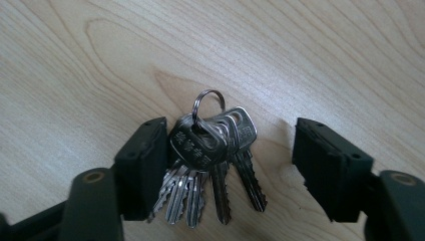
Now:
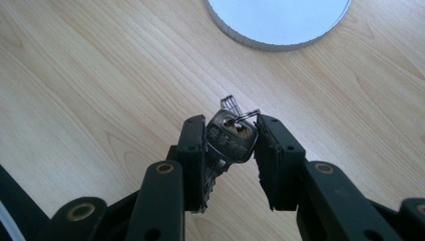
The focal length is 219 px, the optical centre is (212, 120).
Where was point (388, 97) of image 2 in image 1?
out of view
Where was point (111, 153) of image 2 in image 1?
[57, 24]
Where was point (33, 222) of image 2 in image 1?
out of view
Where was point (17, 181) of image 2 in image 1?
out of view
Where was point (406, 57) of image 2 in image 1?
out of view
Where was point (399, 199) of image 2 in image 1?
out of view
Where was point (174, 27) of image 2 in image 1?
out of view
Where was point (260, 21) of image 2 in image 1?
out of view
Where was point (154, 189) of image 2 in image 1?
on the gripper
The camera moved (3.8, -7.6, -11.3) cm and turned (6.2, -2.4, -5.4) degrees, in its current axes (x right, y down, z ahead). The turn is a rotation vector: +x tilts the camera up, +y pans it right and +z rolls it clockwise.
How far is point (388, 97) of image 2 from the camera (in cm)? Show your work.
In image 1: out of view, so can't triangulate
Depth: about 23.6 cm
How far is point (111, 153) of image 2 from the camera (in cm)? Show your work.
In image 1: (57, 24)
Lens distortion: small
Corrected for the turn = (57, 24) rotated by (-6.2, 2.4, 5.4) degrees = (84, 41)
Shift in y = 41 - 153 = -112 px
Pixels from centre = 41 - 120 = -79 px
Depth = (focal length * move down - pixels from centre * move ahead) / shift = (219 * (-7.6) - (-79) * (-11.3)) / (-112) = (-1664.4 - 892.7) / (-112) = -2557.1 / (-112) = 22.8 cm
